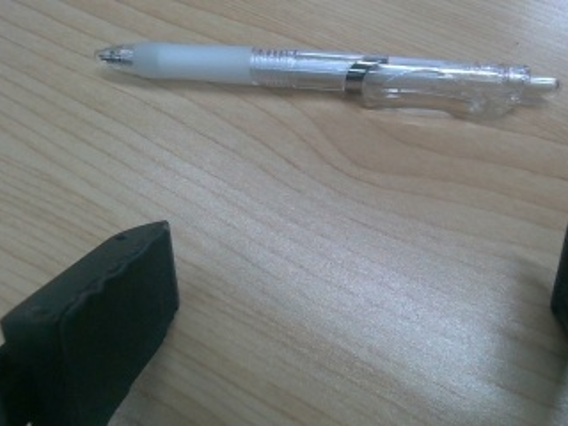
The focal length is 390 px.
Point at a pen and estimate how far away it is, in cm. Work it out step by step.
Position in the image: (327, 73)
Endpoints: (103, 63), (547, 96)
Size in the image = sqrt((547 - 103)^2 + (96 - 63)^2) = 445 px
Real size ≈ 14.6 cm
Depth = focal length * real size / size in the image = 390 * 14.6 / 445 = 12.8 cm
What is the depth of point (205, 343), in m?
0.093
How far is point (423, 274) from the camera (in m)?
0.101
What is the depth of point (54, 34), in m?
0.141
